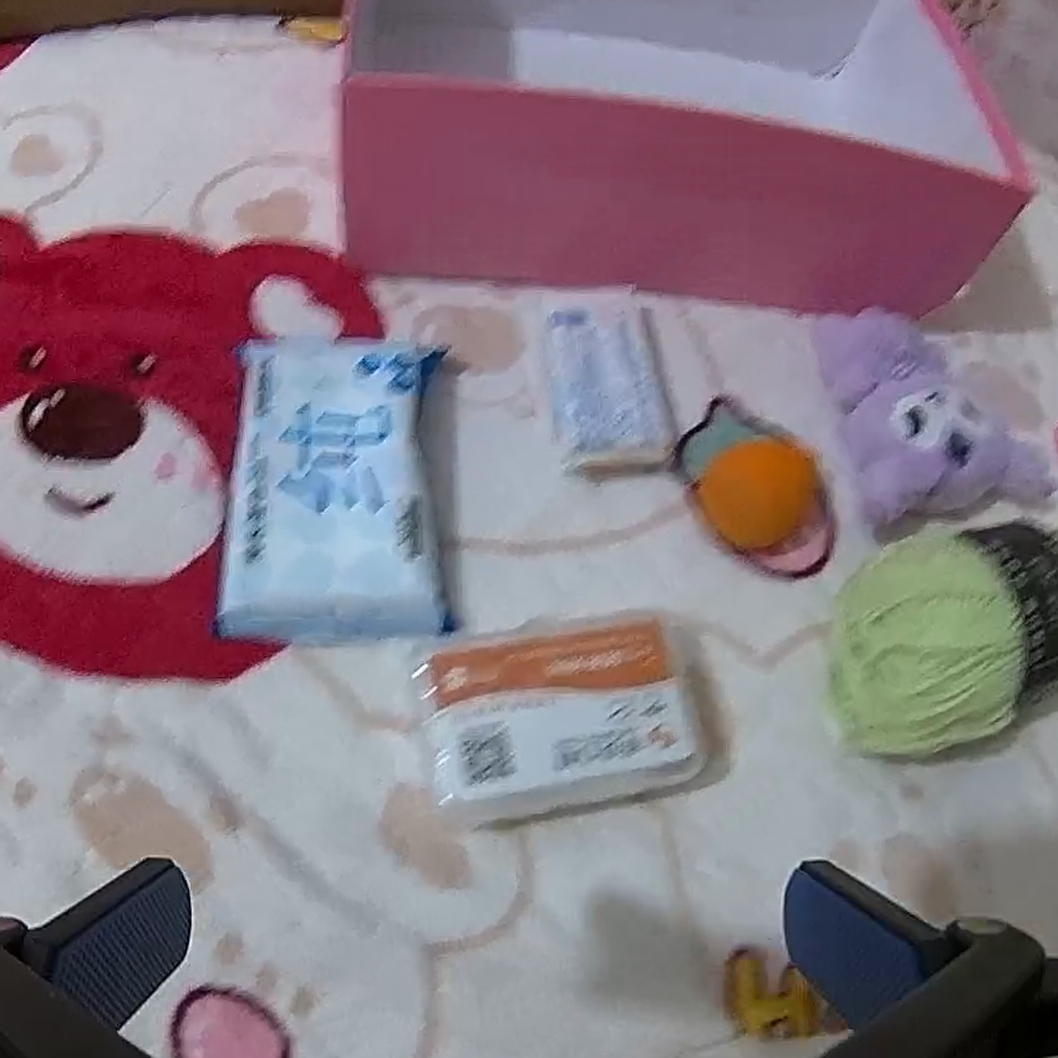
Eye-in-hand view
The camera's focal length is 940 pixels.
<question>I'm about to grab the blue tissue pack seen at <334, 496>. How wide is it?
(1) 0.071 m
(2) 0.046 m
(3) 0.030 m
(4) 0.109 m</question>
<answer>(1) 0.071 m</answer>
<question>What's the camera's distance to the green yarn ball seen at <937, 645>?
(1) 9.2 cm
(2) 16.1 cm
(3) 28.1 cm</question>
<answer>(3) 28.1 cm</answer>
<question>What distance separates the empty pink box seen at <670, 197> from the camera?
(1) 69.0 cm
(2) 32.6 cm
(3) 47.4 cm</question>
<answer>(2) 32.6 cm</answer>
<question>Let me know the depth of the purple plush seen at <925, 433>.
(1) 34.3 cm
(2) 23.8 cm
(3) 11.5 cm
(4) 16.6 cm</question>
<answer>(1) 34.3 cm</answer>
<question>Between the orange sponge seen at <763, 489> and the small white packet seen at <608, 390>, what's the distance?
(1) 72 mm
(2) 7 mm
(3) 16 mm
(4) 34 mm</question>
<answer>(1) 72 mm</answer>
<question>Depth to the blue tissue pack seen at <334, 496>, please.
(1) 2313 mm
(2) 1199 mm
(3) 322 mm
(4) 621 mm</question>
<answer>(3) 322 mm</answer>
